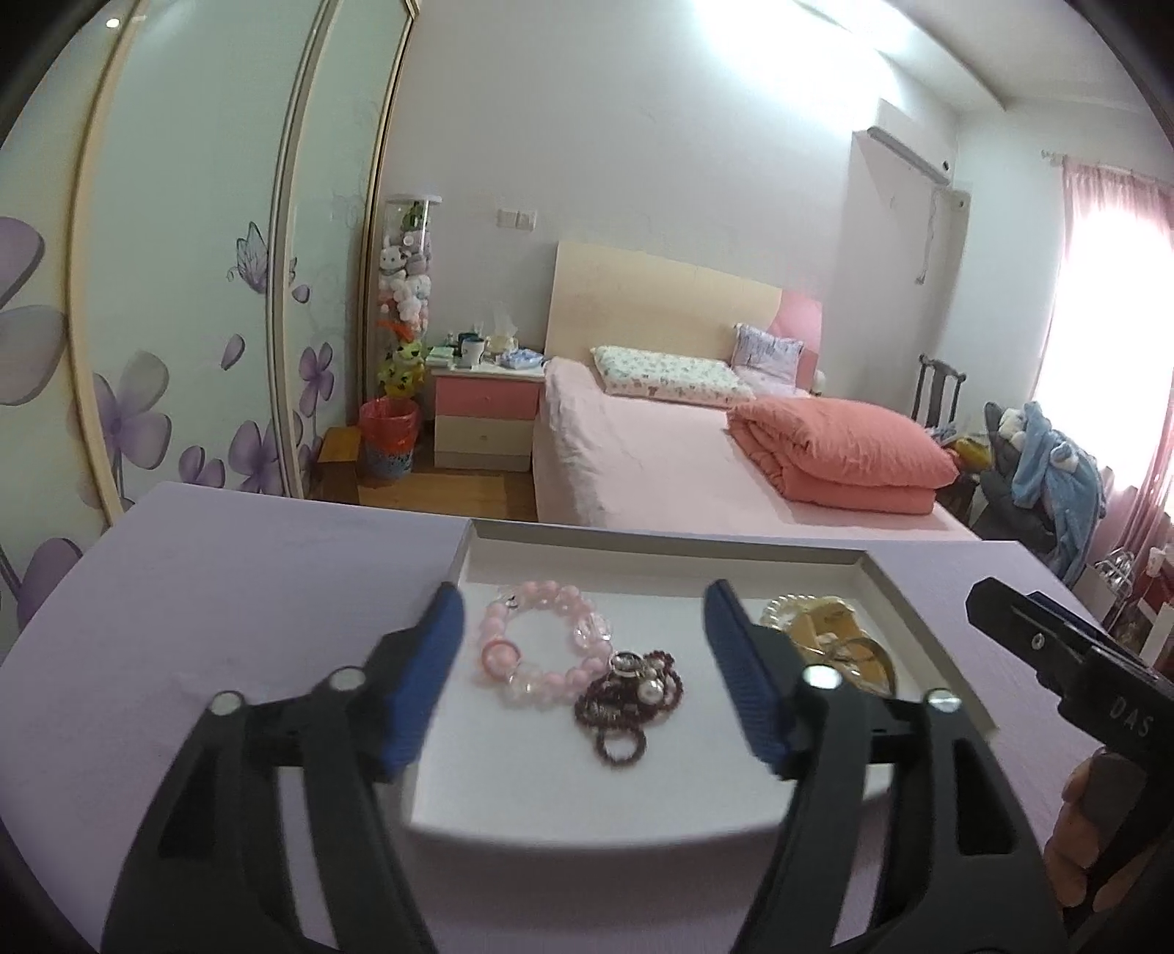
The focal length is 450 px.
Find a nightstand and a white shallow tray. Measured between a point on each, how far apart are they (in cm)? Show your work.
Nightstand: pixel (486, 405), depth ~ 186.3 cm
White shallow tray: pixel (507, 776), depth ~ 17.1 cm
Gap in the image plane ~ 58.6 cm
Depth gap = 186.3 - 17.1 = 169.2 cm
Distance = sqrt(gap in the image plane**2 + depth gap**2) = sqrt(58.6**2 + 169.2**2) = 179.1 cm
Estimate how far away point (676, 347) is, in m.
2.145
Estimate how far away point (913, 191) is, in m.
1.901
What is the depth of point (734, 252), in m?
2.032
